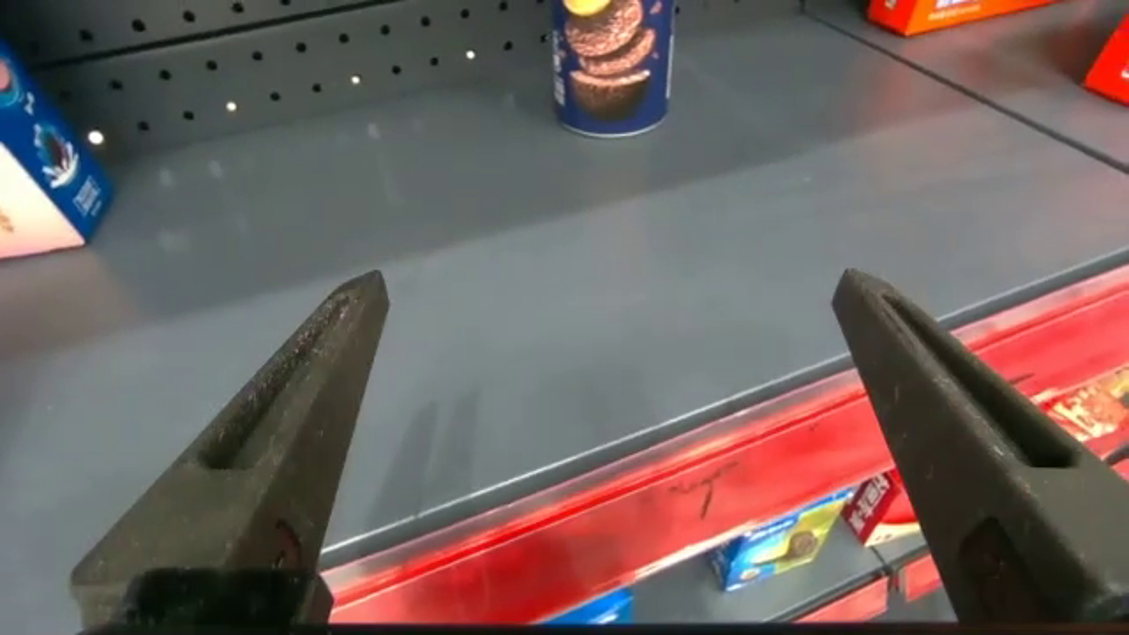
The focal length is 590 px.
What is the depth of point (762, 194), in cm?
28.0
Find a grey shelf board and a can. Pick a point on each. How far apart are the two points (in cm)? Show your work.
Grey shelf board: pixel (613, 270), depth ≈ 24.9 cm
Can: pixel (613, 34), depth ≈ 27.7 cm
Difference in the image plane ≈ 11.4 cm
Depth difference = 27.7 - 24.9 = 2.8 cm
Distance = √(difference in the image plane² + depth difference²) = √(11.4² + 2.8²) = 11.7 cm
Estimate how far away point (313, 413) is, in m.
0.090
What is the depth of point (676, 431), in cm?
19.5
